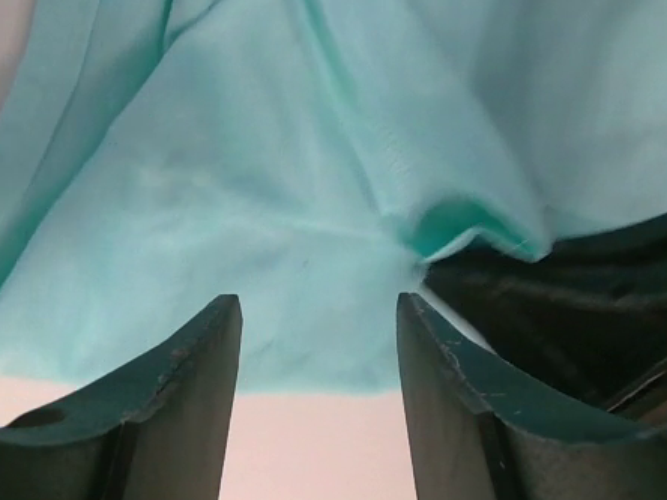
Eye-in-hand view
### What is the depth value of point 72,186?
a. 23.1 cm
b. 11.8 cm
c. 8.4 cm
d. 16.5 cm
d

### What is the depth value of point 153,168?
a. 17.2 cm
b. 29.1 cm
a

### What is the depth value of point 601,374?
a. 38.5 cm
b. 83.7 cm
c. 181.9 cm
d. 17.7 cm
d

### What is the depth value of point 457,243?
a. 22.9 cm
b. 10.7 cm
a

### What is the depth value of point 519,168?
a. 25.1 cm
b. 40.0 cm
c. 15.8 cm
a

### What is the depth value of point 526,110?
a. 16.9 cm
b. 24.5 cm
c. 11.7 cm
b

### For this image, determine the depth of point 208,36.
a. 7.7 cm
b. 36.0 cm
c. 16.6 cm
c

